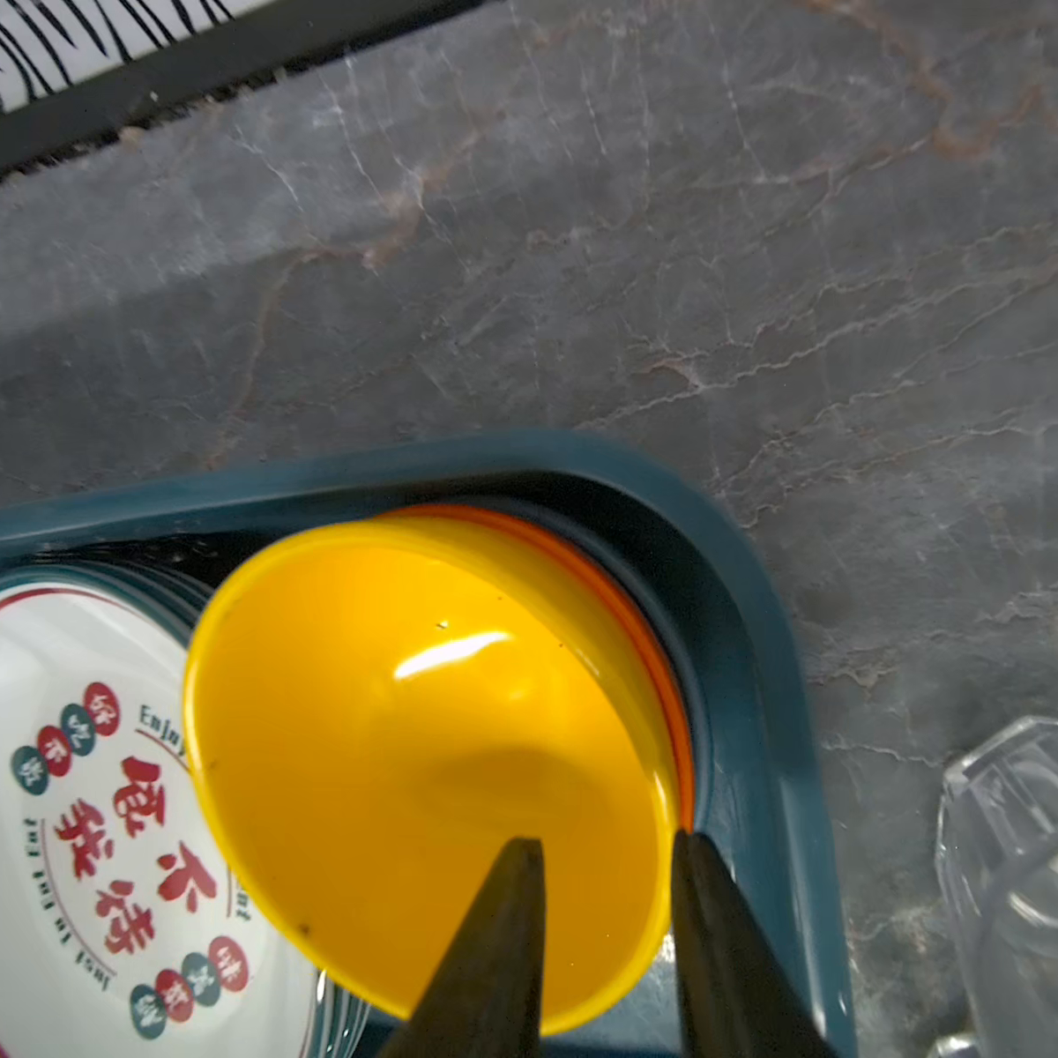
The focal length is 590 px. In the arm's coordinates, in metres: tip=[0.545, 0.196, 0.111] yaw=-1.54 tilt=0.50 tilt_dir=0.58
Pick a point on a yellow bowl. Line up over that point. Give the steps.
Yellow bowl: pixel (420, 703)
Going straight down, the gripper lands at: (679, 682)
Offset right in the image ≈ -0.058 m
Offset up in the image ≈ 0.006 m, after correcting for the viewing angle (in raw pixels, the point is below the landing spot)
Image right, in the arm's axes = (cos(yaw), sin(yaw)) = (cos(-1.54), sin(-1.54)) = (0.031, -1.000)
Image up, in the arm's axes = (-sin(yaw), cos(yaw)) = (1.000, 0.031)
Move = offset right * image right + offset up * image up = -0.058 * (0.031, -1.000) + 0.006 * (1.000, 0.031) = (0.004, 0.058) m
New position = tip + move = (0.545, 0.196) + (0.004, 0.058) = (0.549, 0.254) m
Distance to move = sqrt(0.004^2 + 0.058^2) = 0.058 m
Lined up before moving (within 0.02 m)? 0.058 >= 0.02, so no
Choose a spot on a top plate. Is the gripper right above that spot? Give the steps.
Top plate: pixel (97, 935)
Going straight down, the gripper lands at: (679, 682)
Offset right in the image ≈ -0.217 m
Offset up in the image ≈ -0.100 m
Image right, in the arm's axes = (cos(yaw), sin(yaw)) = (cos(-1.54), sin(-1.54)) = (0.031, -1.000)
Image up, in the arm's axes = (-sin(yaw), cos(yaw)) = (1.000, 0.031)
Move = offset right * image right + offset up * image up = -0.217 * (0.031, -1.000) + (-0.100) * (1.000, 0.031) = (-0.107, 0.214) m
New position = tip + move = (0.545, 0.196) + (-0.107, 0.214) = (0.438, 0.410) m
Distance to move = sqrt((-0.107)^2 + 0.214^2) = 0.239 m
Lined up (within 0.02 m)? 0.239 >= 0.02, so no
